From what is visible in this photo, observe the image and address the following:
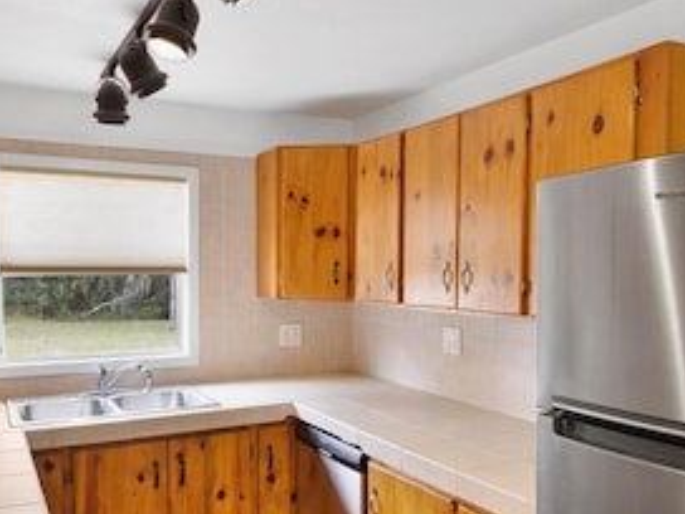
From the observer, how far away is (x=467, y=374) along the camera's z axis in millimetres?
2954

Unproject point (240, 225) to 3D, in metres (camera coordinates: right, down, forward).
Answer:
(-0.54, -0.16, 3.64)

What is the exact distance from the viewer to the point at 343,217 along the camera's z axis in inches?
132

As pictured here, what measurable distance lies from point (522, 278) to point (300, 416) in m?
1.28

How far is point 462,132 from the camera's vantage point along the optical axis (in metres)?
2.48

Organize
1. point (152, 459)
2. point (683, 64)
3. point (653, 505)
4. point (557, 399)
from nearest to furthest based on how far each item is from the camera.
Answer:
point (653, 505) → point (557, 399) → point (683, 64) → point (152, 459)

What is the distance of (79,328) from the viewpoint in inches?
132

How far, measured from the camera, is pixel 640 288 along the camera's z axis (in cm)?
132

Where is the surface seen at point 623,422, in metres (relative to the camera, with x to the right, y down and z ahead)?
(0.57, 0.34, 1.37)

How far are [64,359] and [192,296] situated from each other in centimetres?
69

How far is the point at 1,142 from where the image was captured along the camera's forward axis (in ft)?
10.3

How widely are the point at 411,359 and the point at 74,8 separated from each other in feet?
6.92

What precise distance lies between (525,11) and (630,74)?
53 cm

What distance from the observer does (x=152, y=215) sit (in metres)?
3.46

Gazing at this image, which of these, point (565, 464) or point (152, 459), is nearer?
point (565, 464)

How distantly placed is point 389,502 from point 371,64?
171 centimetres

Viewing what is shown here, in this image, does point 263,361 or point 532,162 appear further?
point 263,361

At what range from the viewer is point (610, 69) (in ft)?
6.23

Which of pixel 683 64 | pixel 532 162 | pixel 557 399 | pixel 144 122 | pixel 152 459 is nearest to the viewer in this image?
pixel 557 399

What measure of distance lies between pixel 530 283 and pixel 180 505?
1709 mm

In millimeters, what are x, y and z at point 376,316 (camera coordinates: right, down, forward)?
(185, 327, 3679)

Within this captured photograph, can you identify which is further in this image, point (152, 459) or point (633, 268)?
point (152, 459)

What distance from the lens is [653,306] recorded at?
4.25ft
